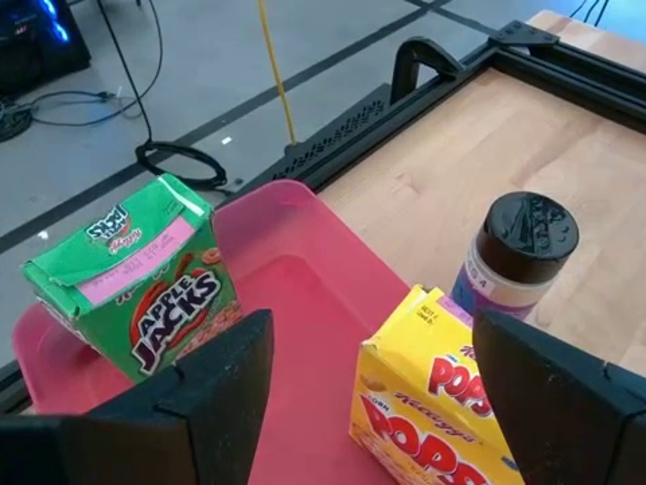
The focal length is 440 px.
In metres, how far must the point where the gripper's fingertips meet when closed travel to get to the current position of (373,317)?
0.189

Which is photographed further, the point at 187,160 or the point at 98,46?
the point at 98,46

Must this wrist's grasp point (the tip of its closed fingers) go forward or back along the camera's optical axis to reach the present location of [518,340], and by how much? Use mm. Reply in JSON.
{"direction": "back", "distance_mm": 25}

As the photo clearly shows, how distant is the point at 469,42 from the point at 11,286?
2.215m

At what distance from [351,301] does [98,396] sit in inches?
6.75

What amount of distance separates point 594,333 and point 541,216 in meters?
0.138

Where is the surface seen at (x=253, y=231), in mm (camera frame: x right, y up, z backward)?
(-48, 8, -306)

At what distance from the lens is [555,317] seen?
0.302m

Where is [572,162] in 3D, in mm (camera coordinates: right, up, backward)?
(233, 75, -400)

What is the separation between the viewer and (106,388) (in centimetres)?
27.2

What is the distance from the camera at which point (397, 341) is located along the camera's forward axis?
0.516ft

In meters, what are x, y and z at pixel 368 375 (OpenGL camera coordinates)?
(0.018, -0.053, -0.173)

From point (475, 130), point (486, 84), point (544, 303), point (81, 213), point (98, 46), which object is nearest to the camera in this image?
point (544, 303)

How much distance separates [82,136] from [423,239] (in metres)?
1.821

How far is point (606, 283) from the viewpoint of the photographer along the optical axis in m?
0.319

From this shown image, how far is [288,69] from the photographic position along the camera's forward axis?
205.9cm

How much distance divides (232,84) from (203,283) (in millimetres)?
1946

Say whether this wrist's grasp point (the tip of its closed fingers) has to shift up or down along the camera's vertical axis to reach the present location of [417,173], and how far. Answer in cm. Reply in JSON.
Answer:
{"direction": "up", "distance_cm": 8.2}

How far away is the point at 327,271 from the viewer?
315mm

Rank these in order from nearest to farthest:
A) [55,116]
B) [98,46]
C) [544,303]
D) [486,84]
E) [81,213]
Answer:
[544,303]
[486,84]
[81,213]
[55,116]
[98,46]

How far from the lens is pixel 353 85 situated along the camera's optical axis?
1973 mm

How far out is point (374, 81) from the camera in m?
1.993

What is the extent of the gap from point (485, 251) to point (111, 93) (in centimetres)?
212.1

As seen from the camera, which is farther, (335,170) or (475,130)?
(475,130)

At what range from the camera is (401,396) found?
16.7 cm

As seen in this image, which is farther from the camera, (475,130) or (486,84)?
(486,84)

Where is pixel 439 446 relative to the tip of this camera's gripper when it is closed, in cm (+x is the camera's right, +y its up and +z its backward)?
(3.4, -6.0, -6.0)
